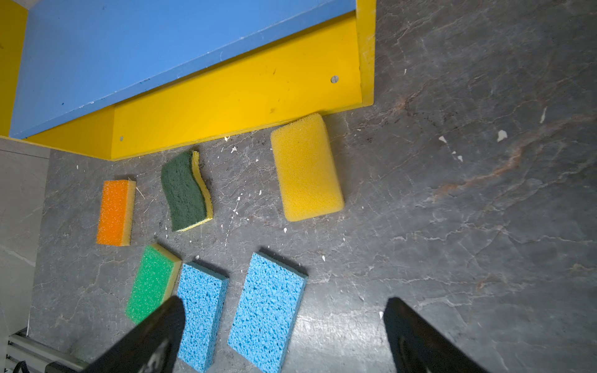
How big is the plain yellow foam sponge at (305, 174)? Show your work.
True span: about 11.2 cm
Opposite edges: (293, 122), (316, 216)
Apparent span = sqrt((316 - 293)^2 + (216 - 122)^2) = 97 px
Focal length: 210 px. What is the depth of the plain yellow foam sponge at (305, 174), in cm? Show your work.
Depth = focal length * true span / apparent span = 210 * 11.2 / 97 = 24.2 cm
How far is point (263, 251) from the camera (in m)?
0.29
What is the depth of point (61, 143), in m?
0.35
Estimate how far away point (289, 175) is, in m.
0.26
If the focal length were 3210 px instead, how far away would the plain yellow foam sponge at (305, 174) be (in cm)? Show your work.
Depth = focal length * true span / apparent span = 3210 * 11.2 / 97 = 370.6 cm
